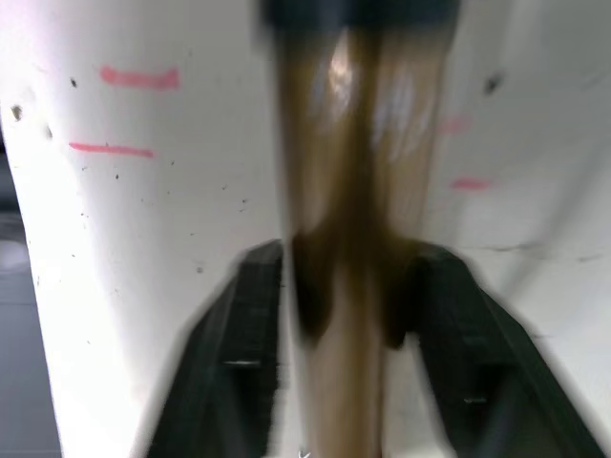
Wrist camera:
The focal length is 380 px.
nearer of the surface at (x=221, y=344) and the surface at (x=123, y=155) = The surface at (x=221, y=344).
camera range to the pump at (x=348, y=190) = 0.073m.
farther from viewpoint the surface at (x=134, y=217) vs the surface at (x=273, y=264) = The surface at (x=134, y=217).
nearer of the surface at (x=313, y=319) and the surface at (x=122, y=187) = The surface at (x=313, y=319).
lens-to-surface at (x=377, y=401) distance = 0.100m.
